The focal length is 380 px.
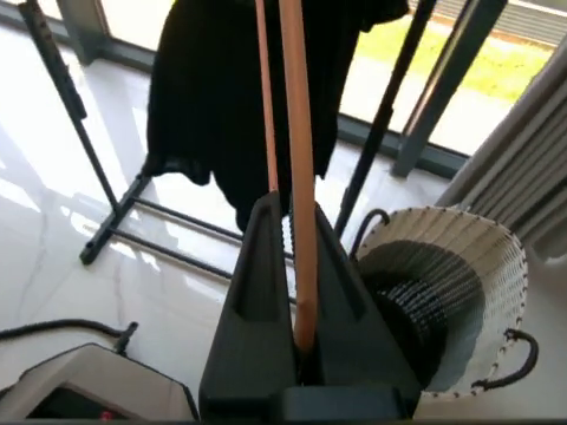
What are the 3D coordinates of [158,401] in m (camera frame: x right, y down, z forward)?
(-0.261, 0.395, 0.778)

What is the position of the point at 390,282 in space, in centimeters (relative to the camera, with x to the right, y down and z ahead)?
(34.4, 22.9, 129.1)

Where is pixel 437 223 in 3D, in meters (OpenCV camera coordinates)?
(0.404, 0.029, 1.056)

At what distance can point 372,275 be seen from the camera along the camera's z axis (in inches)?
48.55

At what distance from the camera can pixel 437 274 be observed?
1.212 meters

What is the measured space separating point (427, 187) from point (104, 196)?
1.215 metres

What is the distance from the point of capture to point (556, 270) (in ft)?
4.872

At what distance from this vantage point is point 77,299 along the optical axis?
0.991m

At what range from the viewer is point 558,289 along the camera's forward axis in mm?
1446

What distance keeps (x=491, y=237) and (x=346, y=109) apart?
2.621 feet

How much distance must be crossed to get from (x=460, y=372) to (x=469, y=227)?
36.8cm

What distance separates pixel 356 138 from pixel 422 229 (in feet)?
2.126

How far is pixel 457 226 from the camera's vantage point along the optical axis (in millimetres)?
1054

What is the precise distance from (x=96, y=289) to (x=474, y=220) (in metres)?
1.015

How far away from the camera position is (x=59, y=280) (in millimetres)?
1001

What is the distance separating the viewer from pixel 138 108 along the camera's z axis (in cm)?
147.9

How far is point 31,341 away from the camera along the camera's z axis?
35.99 inches

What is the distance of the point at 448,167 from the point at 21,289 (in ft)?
5.081
